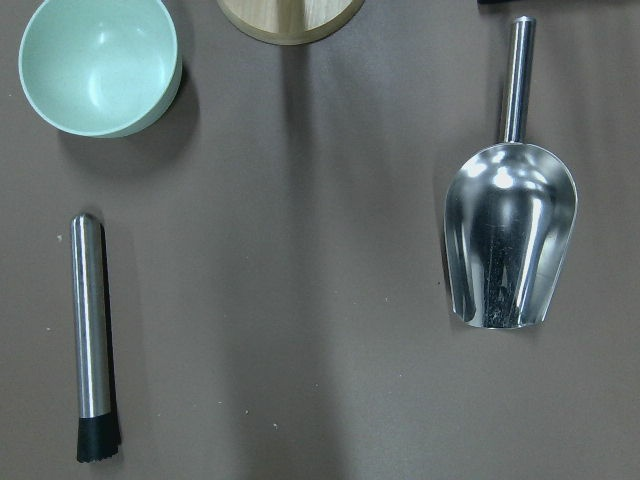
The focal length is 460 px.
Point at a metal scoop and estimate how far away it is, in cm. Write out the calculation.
Location: (512, 199)
Endpoints: (467, 161), (575, 193)
Apparent size = sqrt((575 - 467)^2 + (193 - 161)^2) = 113 px
Real size ≈ 8.1 cm
Depth = focal length * real size / apparent size = 460 * 8.1 / 113 = 33.0 cm
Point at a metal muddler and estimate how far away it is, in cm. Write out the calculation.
Location: (98, 437)
Endpoints: (91, 216), (98, 459)
Apparent size = sqrt((98 - 91)^2 + (459 - 216)^2) = 243 px
Real size ≈ 20.2 cm
Depth = focal length * real size / apparent size = 460 * 20.2 / 243 = 38.2 cm
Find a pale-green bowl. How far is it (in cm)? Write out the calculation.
Location: (101, 62)
Endpoints: (19, 68), (181, 68)
Apparent size = 181 - 19 = 162 px
Real size ≈ 13.3 cm
Depth = focal length * real size / apparent size = 460 * 13.3 / 162 = 37.8 cm
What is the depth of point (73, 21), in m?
0.396
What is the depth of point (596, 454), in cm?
36.2
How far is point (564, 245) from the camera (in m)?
0.347
